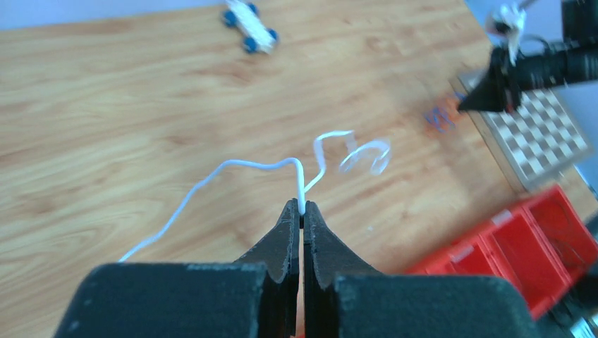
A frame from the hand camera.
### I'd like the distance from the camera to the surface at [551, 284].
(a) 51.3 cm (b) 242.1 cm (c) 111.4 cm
a

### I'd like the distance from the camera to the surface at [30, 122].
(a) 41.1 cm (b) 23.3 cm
a

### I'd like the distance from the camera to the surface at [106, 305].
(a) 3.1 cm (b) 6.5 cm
a

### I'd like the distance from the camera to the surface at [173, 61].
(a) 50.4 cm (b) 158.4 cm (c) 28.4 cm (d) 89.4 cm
a

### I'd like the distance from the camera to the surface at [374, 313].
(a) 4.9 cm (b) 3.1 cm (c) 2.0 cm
b

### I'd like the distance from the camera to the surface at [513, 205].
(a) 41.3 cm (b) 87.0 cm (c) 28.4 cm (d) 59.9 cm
d

